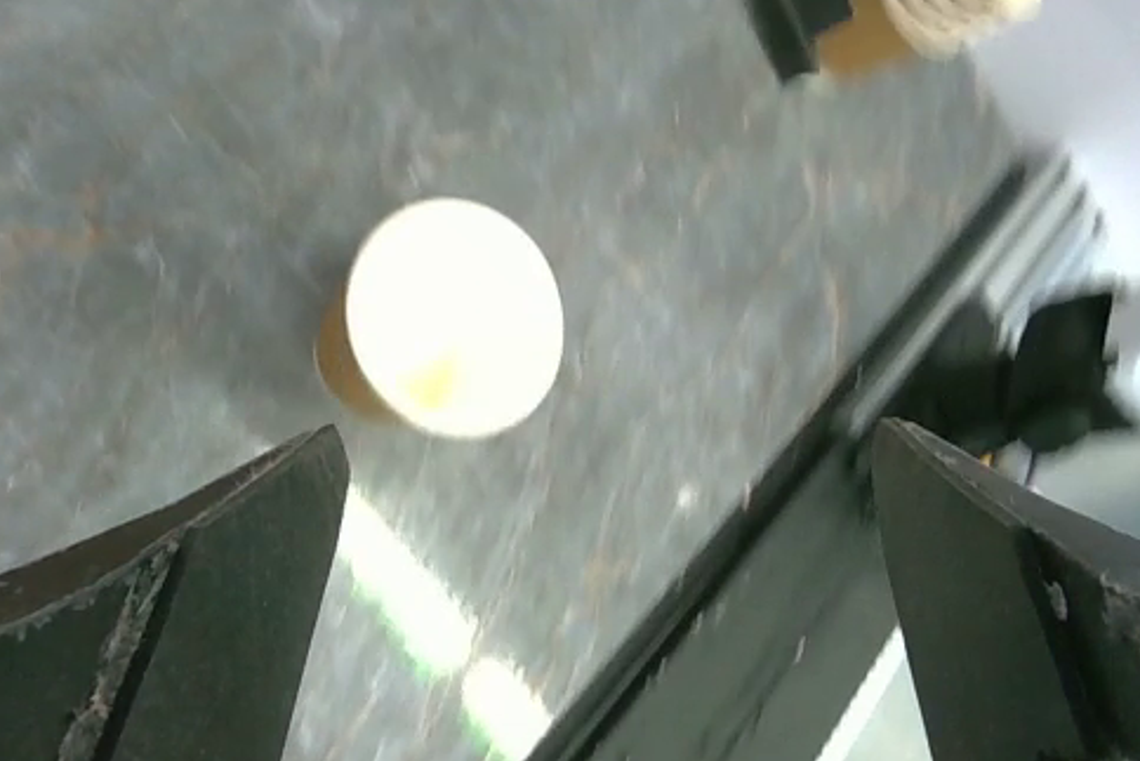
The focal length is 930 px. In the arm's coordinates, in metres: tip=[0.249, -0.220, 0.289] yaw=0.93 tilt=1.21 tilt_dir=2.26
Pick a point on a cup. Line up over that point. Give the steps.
Cup: pixel (443, 328)
Going straight down, the gripper lands at: (255, 522)
Offset right in the picture ≈ 0.044 m
Offset up in the picture ≈ 0.068 m
Picture right, in the arm's axes = (cos(yaw), sin(yaw)) = (cos(0.93), sin(0.93)) = (0.598, 0.802)
Picture up, in the arm's axes = (-sin(yaw), cos(yaw)) = (-0.802, 0.598)
Move = offset right × picture right + offset up × picture up = 0.044 × (0.598, 0.802) + 0.068 × (-0.802, 0.598) = (-0.028, 0.076) m
Target = tip + move = (0.249, -0.220) + (-0.028, 0.076) = (0.221, -0.144) m
Length of the move = √((-0.028)² + 0.076²) = 0.081 m
Lined up before moving (within 0.02 m)? 0.081 ≥ 0.02, so no
